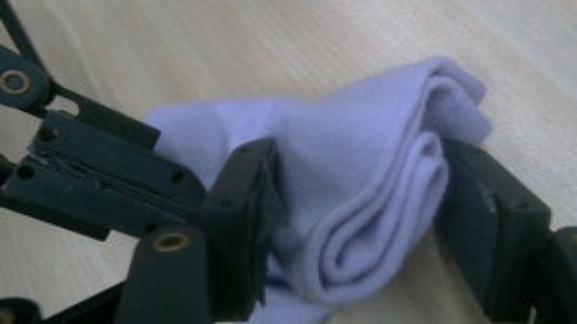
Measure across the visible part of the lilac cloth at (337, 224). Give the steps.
Actual size ≈ 4.2 cm
Endpoints: (315, 101), (352, 300)
Size in the image = √((352 − 315)² + (300 − 101)²) = 202 px
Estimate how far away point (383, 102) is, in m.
0.080
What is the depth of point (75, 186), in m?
0.084
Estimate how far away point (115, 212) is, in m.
0.089
